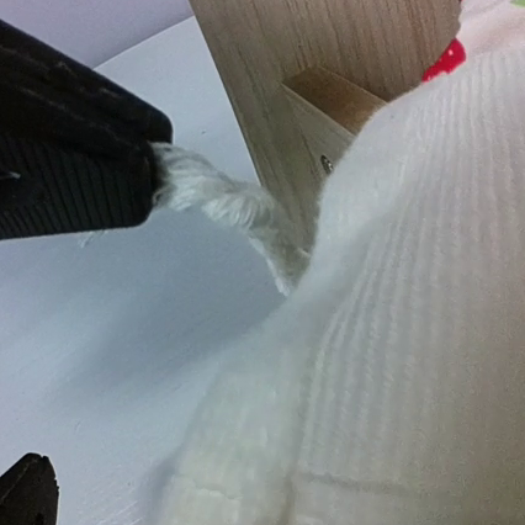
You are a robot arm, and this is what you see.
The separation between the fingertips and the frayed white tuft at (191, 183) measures 7.2 cm.
